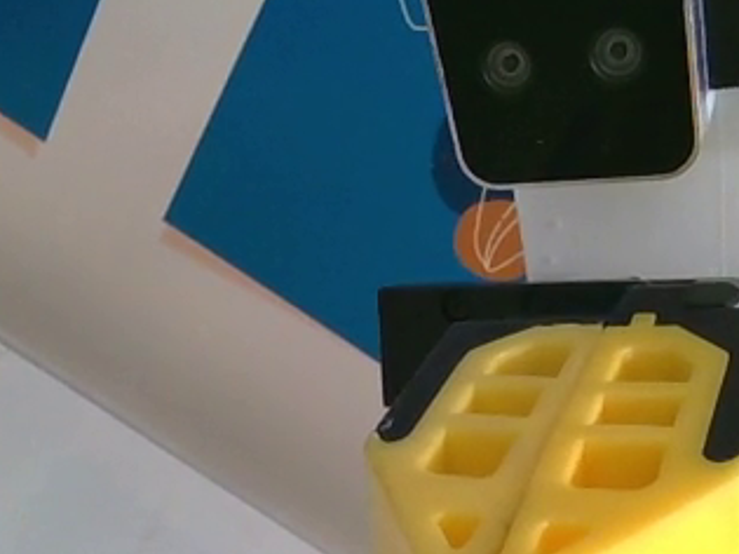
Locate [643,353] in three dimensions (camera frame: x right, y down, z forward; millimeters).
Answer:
(39, 11, 128)

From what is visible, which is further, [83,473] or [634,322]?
[83,473]

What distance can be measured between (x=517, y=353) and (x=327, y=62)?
566 millimetres

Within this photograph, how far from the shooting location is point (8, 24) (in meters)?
0.743

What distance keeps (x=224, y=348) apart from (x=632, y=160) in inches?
24.86

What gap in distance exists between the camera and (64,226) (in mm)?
773

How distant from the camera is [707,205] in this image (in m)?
0.159

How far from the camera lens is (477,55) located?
153mm

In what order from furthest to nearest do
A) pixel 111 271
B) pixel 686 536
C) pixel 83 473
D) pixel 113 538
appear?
pixel 111 271 > pixel 83 473 > pixel 113 538 > pixel 686 536

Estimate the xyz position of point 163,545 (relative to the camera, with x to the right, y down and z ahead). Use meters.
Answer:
(-0.139, 0.182, 0.623)

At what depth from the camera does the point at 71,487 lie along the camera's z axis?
2.067ft

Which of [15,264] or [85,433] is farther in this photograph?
[15,264]

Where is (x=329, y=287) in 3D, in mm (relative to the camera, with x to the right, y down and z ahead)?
(-29, 9, 718)

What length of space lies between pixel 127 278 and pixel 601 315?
0.658m

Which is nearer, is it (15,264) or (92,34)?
(92,34)

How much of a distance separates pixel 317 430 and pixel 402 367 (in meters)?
0.589

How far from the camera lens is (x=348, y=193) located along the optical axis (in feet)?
2.281

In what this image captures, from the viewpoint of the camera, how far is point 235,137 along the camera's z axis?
27.99 inches

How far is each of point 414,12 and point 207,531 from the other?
1.276ft

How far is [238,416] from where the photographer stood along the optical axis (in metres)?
0.770

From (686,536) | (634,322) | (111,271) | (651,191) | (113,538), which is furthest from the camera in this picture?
(111,271)

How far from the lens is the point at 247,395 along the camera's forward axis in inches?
30.05

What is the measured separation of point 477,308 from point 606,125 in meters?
0.040
